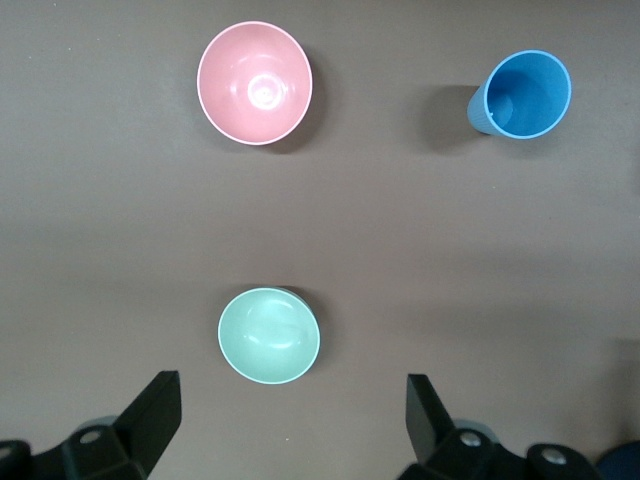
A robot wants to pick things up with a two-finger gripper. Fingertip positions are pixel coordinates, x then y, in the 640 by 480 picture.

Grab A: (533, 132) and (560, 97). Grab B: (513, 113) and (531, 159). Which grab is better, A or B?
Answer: B

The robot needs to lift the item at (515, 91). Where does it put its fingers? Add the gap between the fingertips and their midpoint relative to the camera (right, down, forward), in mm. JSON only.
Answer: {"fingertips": [[489, 60], [500, 147]], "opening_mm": 90, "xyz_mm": [182, -145, 406]}

